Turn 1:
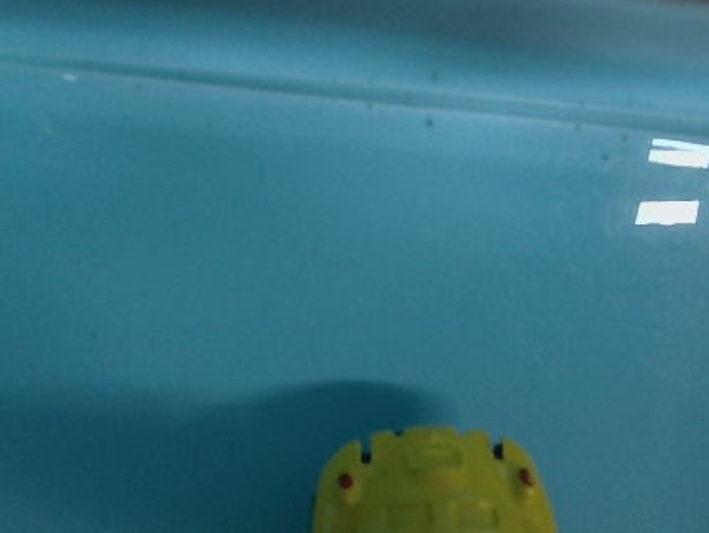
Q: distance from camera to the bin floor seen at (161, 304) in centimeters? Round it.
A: 16
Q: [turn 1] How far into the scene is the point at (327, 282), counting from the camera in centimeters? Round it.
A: 17
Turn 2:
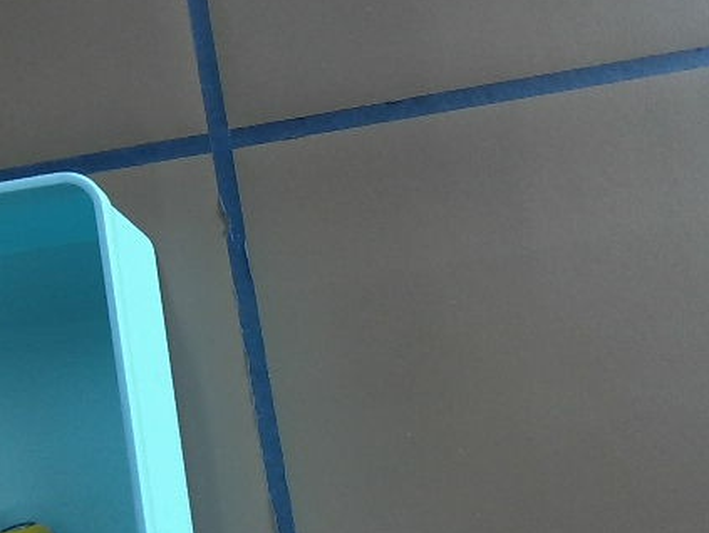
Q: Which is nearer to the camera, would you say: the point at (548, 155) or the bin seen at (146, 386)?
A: bin seen at (146, 386)
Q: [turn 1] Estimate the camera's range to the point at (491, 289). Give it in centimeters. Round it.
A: 17
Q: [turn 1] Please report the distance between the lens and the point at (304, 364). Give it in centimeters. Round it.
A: 17
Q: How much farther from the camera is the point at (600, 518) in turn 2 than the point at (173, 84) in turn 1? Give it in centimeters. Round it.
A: 23
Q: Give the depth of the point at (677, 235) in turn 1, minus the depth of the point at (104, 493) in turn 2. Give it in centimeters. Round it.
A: -21
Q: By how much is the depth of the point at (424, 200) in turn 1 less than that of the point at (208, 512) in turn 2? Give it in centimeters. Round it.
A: 22
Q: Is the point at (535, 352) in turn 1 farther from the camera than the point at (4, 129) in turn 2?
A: No
